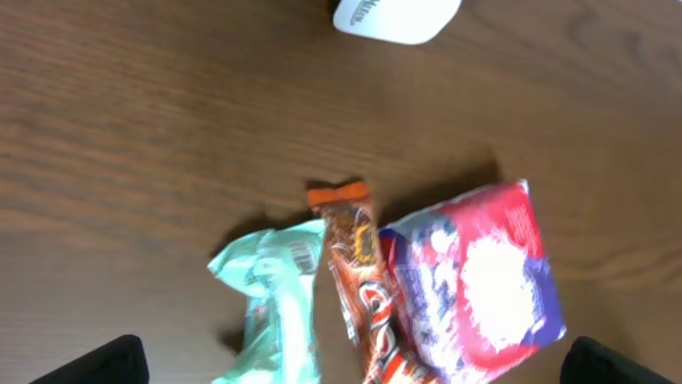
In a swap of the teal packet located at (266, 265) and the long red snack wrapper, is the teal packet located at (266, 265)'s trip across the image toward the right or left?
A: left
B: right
B
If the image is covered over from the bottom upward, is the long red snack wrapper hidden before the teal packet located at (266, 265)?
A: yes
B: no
A
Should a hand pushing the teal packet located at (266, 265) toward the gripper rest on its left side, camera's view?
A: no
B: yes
B
